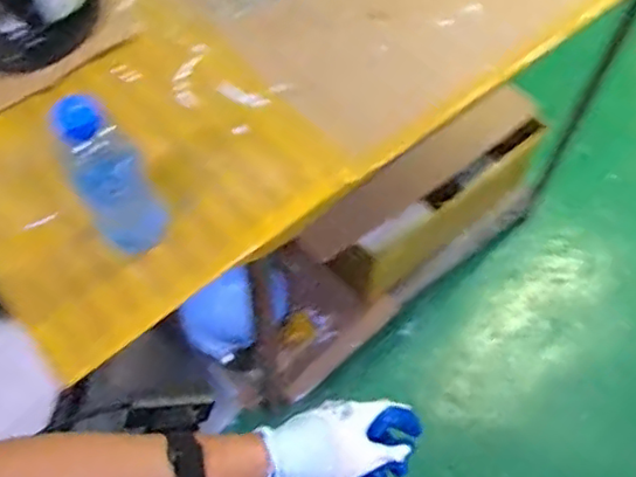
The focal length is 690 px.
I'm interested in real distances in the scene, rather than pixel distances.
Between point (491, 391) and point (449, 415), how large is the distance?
0.118 meters

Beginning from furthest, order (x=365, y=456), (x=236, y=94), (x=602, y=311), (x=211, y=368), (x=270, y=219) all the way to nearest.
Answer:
(x=602, y=311) > (x=211, y=368) > (x=236, y=94) > (x=270, y=219) > (x=365, y=456)

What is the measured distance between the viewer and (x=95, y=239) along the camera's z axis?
78.2 cm

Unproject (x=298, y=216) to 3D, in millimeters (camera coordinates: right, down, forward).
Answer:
(-22, -25, 797)

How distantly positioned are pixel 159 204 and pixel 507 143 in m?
0.937

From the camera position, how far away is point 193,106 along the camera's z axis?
866 mm

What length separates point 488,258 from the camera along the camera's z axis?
171.2 cm

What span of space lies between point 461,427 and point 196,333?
0.625 meters

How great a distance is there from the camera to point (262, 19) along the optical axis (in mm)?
978

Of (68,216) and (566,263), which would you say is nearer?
(68,216)

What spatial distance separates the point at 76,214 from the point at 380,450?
443mm

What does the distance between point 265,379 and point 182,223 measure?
28.74 inches

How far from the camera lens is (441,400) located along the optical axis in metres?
1.585

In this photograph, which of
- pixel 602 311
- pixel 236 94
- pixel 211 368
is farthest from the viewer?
pixel 602 311

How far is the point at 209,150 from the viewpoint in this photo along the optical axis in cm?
83.4

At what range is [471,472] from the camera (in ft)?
5.036

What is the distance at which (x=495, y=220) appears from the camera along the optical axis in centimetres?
158.9

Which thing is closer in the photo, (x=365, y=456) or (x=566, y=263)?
(x=365, y=456)

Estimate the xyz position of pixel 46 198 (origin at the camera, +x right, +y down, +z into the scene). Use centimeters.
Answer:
(-31.6, -4.7, 79.8)

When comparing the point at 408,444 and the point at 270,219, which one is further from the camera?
the point at 270,219

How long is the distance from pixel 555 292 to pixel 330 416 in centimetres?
120.5

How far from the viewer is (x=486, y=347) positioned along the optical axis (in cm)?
170.0

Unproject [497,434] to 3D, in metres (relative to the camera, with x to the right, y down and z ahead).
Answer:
(0.400, 0.437, 1.565)
